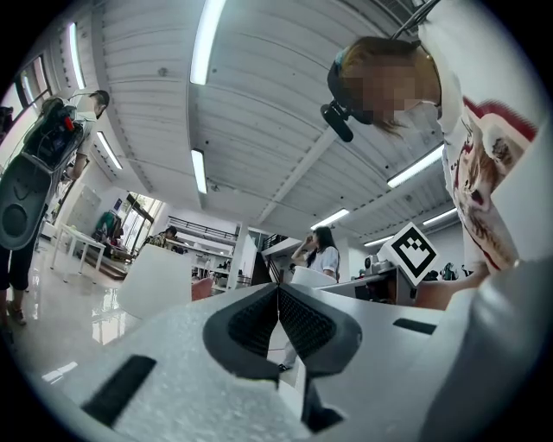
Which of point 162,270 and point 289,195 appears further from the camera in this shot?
point 289,195

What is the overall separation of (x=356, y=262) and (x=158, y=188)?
7336 millimetres

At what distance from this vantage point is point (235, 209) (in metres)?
4.030

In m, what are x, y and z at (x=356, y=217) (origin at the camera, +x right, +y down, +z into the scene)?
(2.325, -0.055, 3.452)

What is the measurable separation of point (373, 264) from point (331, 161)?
231.8cm

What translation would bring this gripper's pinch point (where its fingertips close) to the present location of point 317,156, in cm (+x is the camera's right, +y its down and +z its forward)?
(62.6, -103.4, 174.2)

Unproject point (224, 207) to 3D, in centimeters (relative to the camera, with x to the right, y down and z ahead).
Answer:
(-167.3, -39.3, 399.3)

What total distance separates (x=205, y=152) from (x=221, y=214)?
7.719 feet

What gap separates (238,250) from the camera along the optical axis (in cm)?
366.5

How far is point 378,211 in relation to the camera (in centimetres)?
307.8

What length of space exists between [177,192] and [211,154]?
216.2 cm

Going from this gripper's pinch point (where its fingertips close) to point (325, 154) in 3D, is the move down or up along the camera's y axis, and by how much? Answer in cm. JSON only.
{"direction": "up", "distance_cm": 114.7}

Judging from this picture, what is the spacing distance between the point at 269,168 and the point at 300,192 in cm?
94.5

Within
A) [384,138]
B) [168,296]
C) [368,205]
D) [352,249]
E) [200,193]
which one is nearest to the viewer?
[168,296]

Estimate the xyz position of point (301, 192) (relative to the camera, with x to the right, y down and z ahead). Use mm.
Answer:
(581, -638, 2912)

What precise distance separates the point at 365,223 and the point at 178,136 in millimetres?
5297

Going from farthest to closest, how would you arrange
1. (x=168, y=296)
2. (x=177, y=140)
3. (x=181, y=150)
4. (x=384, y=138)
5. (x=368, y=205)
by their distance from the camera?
1. (x=368, y=205)
2. (x=181, y=150)
3. (x=177, y=140)
4. (x=384, y=138)
5. (x=168, y=296)

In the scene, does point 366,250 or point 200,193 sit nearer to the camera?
point 200,193

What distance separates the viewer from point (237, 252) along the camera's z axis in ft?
11.814

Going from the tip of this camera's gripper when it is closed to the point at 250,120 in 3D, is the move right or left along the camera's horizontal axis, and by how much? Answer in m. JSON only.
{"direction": "left", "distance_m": 0.388}

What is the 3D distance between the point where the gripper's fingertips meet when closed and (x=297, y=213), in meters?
3.729

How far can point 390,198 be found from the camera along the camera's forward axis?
8.247 ft

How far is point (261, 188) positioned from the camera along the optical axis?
3.000m

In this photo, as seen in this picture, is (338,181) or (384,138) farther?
(338,181)

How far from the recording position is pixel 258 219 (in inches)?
168.54

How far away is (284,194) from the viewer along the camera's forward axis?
285.0 centimetres

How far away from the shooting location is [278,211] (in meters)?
3.774
